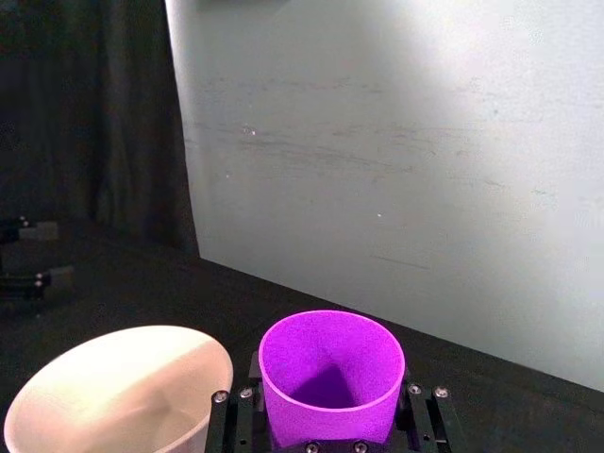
Prompt: distance camera the bowl seen at [114, 378]
Answer in mm. Roughly is fine. Number only.
Response: 293

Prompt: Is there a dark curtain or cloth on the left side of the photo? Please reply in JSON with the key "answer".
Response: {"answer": "yes"}

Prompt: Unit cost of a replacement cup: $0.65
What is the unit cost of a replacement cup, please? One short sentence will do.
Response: A replacement cup costs $0.65.

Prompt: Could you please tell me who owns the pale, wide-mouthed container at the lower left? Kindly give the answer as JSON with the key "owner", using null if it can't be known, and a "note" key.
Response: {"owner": null, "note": "The photo can't show who owns the container, so I can't tell."}

Prompt: Is the distance from the camera to the cup seen at [330, 378] greater than the distance to the surface at [575, 261]? Reply YES or NO.
Response: NO

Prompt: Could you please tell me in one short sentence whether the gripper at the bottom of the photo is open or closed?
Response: The gripper is partly open, with its fingers on either side of a purple cup.

